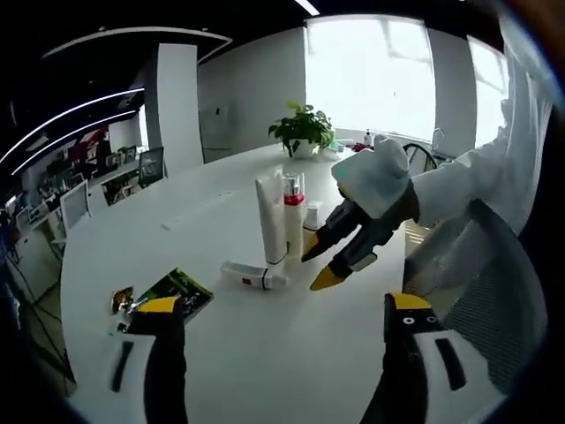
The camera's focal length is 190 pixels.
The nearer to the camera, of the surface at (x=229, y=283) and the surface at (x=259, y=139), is the surface at (x=229, y=283).
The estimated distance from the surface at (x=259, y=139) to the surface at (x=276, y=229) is 117.0 inches.
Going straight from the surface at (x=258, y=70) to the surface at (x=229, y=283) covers 128.0 inches.
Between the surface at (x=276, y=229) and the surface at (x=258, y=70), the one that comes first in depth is the surface at (x=276, y=229).
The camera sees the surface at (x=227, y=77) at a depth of 106.2 inches.
